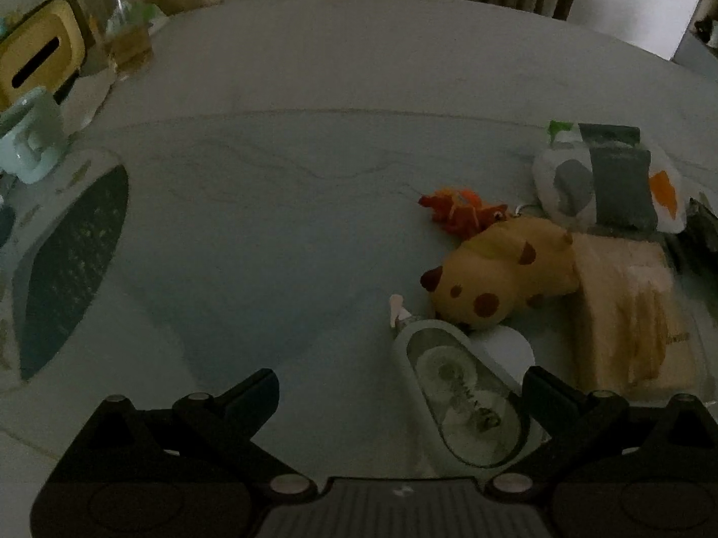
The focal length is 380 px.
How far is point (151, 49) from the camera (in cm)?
34.5
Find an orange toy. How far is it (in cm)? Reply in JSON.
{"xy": [464, 210], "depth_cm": 23.6}
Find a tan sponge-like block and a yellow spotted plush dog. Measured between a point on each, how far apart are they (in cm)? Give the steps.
Tan sponge-like block: at (629, 319), depth ≈ 19.2 cm
Yellow spotted plush dog: at (500, 273), depth ≈ 19.0 cm
Offset in the image plane ≈ 8.6 cm
Depth offset = 19.2 - 19.0 = 0.2 cm
Distance = √(offset in the image plane² + depth offset²) = √(8.6² + 0.2²) = 8.6 cm
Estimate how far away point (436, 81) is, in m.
0.34
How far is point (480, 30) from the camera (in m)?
0.41
